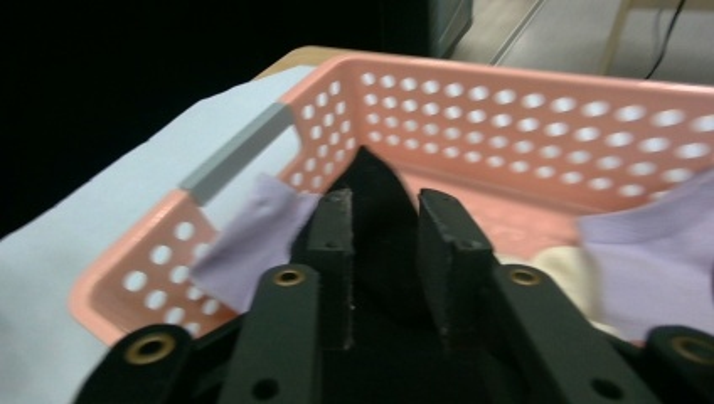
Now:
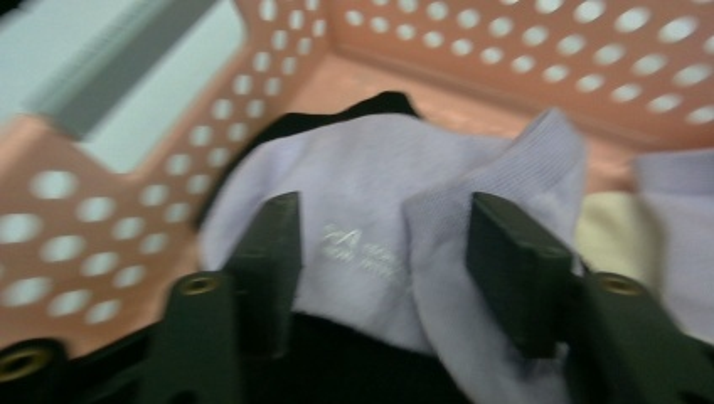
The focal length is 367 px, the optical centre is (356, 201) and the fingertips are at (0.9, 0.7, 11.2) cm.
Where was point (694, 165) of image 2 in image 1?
[620, 221]
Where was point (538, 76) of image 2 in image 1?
[507, 169]
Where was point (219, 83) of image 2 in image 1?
[281, 177]
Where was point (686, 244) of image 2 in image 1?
[616, 278]
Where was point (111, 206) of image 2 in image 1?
[210, 250]
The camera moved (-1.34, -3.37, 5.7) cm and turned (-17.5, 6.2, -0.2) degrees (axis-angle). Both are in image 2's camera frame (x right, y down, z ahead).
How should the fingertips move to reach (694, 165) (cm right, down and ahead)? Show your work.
Match in image 1: (620, 221)
Lens distortion: small
Without the rotation = (620, 221) rotated by (17.5, -6.2, 0.2) degrees = (570, 110)
Shift in x = 570 − 694 = -124 px
Pixels from centre = 570 − 356 = 214 px
Depth = (focal length × move right − pixels from centre × move ahead) / shift = (367 × (-1.34) − 214 × 5.7) / (-124) = (-491.78 − 1219.8) / (-124) = -1711.58 / (-124) = 13.8 cm
Right of the camera = (x − centre x) × depth / focal length = (694 − 356) × 13.8 / 367 = 12.7 cm
Down from the camera = (y − centre y) × depth / focal length = (165 − 201) × 13.8 / 367 = -1.4 cm
Offset = (right, down, depth) − fingertips = (12.7, -1.4, 13.8) − (0.9, 0.7, 11.2) = (11.8, -2.1, 2.6) cm
Between the fingers? no
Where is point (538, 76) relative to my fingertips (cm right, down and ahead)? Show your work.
Match in image 1: (507, 169)
Lens distortion: small
Without the rotation = (507, 169) rotated by (17.5, -6.2, 0.2) degrees = (472, 53)
Shift in x = 472 − 538 = -66 px
Pixels from centre = 472 − 356 = 116 px
Depth = (focal length × move right − pixels from centre × move ahead) / shift = (367 × (-1.34) − 116 × 5.7) / (-66) = (-491.78 − 661.2) / (-66) = -1152.98 / (-66) = 17.5 cm
Right of the camera = (x − centre x) × depth / focal length = (538 − 356) × 17.5 / 367 = 8.7 cm
Down from the camera = (y − centre y) × depth / focal length = (76 − 201) × 17.5 / 367 = -6.0 cm
Offset = (right, down, depth) − fingertips = (8.7, -6.0, 17.5) − (0.9, 0.7, 11.2) = (7.8, -6.7, 6.3) cm
Between the fingers? no
